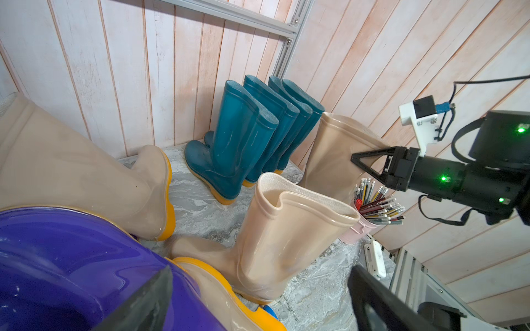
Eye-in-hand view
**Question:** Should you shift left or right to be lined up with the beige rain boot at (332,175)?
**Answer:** right

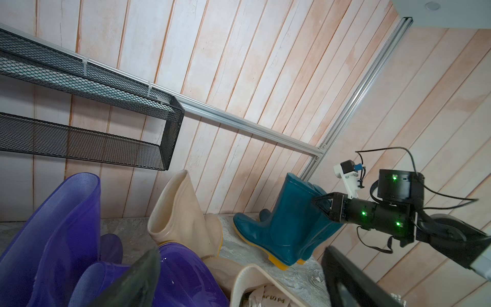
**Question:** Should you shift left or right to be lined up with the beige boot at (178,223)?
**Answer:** left

